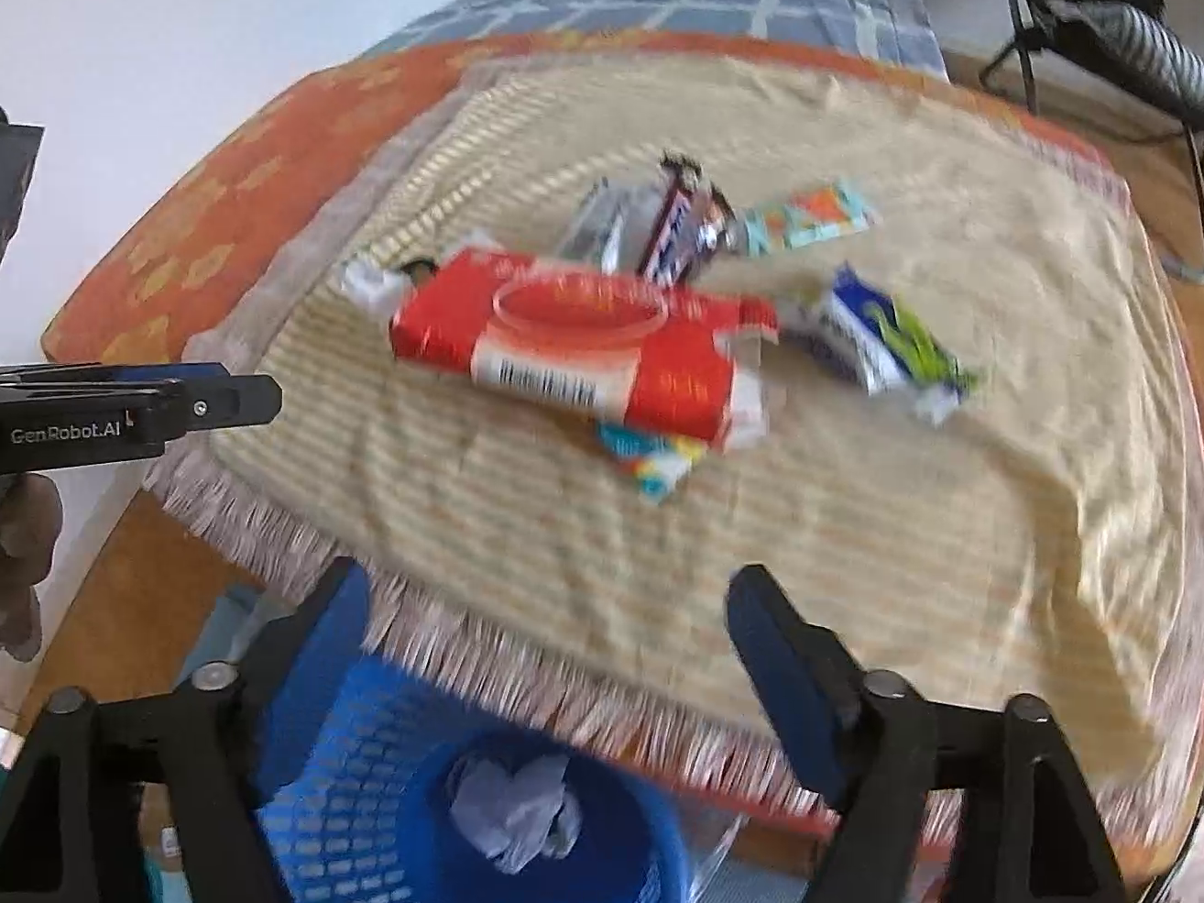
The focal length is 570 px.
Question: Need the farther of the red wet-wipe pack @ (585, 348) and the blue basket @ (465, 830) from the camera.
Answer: blue basket

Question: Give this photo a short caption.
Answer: Crumpled packaging on a fringed cloth

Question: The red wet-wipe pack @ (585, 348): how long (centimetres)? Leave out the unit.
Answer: 15.2

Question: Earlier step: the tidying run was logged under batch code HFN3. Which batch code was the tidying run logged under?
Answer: The tidying run was logged under batch code HFN3.

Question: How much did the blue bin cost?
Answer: I can't tell the bin's price from a photo.

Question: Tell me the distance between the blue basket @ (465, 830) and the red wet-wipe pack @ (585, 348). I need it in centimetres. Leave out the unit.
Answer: 39.5

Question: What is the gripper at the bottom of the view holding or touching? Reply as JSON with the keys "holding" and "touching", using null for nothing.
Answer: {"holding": null, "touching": null}

